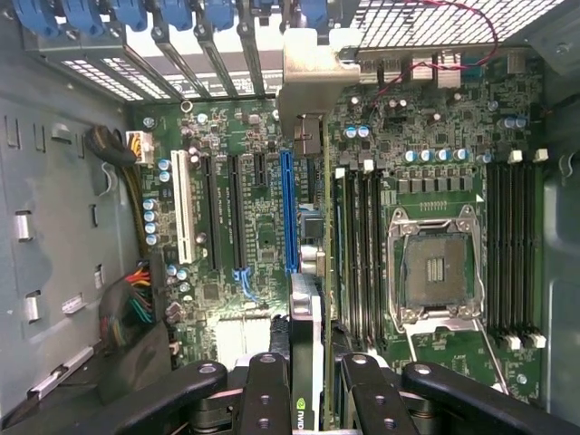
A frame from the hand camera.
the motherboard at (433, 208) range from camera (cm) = 29
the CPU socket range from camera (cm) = 29
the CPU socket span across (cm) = 7
